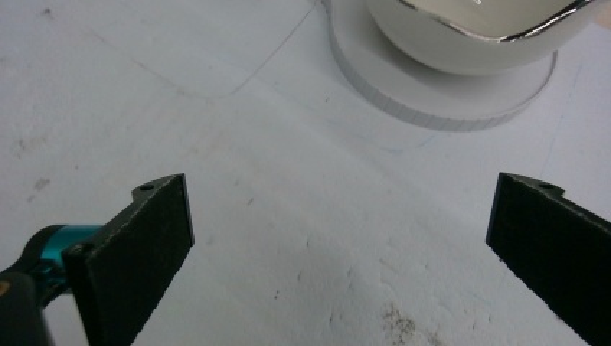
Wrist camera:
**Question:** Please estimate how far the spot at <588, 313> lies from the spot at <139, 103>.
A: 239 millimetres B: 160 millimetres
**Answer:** A

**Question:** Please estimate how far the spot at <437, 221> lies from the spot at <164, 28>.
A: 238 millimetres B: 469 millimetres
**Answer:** A

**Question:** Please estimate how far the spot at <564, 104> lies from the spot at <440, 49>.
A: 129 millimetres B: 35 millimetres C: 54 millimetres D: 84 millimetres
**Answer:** A

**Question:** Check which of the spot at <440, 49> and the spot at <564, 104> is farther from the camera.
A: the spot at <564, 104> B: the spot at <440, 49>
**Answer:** A

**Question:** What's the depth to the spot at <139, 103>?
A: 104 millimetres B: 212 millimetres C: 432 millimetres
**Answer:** B

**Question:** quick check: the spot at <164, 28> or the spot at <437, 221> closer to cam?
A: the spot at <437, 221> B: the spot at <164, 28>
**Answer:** A

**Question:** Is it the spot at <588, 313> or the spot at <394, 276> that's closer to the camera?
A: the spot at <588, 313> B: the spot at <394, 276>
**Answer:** A

